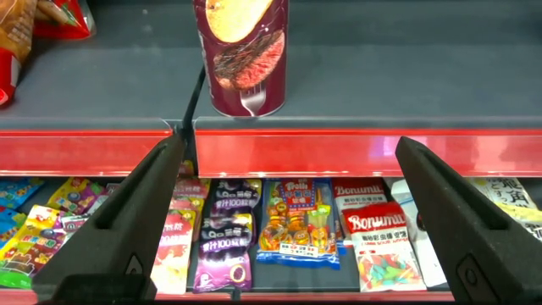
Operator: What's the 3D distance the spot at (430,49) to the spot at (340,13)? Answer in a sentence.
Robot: My estimate is 14.0 centimeters.
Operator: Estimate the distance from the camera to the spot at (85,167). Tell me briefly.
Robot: Looks like 23.7 centimeters.
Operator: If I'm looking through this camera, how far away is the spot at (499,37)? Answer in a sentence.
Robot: I'd estimate 33.5 centimeters.
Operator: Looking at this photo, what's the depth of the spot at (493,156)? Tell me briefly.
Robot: Maybe 22.7 centimeters.
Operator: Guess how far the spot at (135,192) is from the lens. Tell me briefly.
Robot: About 9.1 centimeters.
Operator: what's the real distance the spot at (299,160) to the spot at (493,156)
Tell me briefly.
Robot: 16.2 centimeters
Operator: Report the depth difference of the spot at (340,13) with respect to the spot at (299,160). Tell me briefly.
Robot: About 16.1 centimeters further away.
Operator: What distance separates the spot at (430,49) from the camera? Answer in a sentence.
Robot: It's 31.9 centimeters away.
